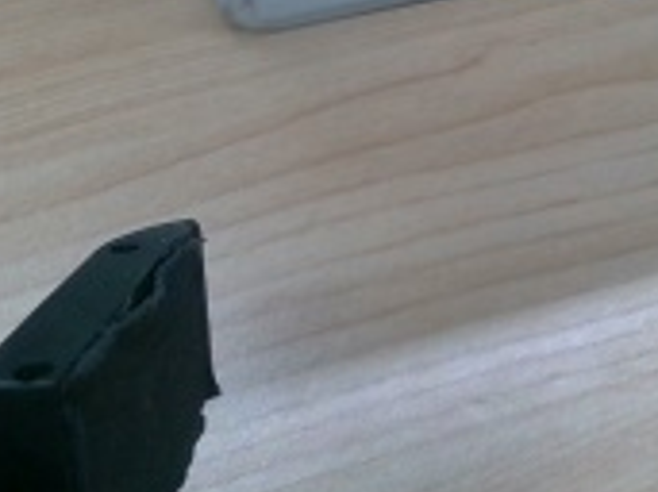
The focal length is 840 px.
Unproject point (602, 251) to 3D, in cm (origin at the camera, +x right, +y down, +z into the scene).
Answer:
(5.5, 0.1, 16.3)

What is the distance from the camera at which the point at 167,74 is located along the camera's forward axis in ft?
0.61

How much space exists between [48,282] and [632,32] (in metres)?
0.14

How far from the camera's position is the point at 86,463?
0.232 ft

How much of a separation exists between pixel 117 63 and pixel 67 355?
0.420 feet

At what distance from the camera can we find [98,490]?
2.85 inches

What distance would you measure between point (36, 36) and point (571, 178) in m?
0.12

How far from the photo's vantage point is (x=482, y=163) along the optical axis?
0.571 feet

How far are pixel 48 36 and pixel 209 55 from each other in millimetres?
36

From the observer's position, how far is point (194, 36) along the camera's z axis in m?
0.19

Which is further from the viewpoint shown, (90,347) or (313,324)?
(313,324)

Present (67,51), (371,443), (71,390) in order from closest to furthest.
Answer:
1. (71,390)
2. (371,443)
3. (67,51)

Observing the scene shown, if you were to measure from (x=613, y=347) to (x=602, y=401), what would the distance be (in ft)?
0.04

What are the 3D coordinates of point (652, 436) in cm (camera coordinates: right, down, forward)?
(5.7, 3.4, 14.3)

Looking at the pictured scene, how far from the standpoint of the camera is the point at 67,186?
17.1 centimetres

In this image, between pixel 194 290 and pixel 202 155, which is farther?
pixel 202 155

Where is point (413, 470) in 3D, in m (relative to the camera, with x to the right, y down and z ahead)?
(0.014, 0.038, 0.140)

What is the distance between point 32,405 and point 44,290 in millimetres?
94

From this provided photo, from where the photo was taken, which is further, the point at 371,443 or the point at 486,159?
the point at 486,159

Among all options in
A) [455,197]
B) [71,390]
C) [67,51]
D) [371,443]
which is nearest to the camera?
[71,390]

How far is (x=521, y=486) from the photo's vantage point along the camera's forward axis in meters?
0.14

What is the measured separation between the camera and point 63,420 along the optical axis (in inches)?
2.71

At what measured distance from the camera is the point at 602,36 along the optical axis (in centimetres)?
19.5
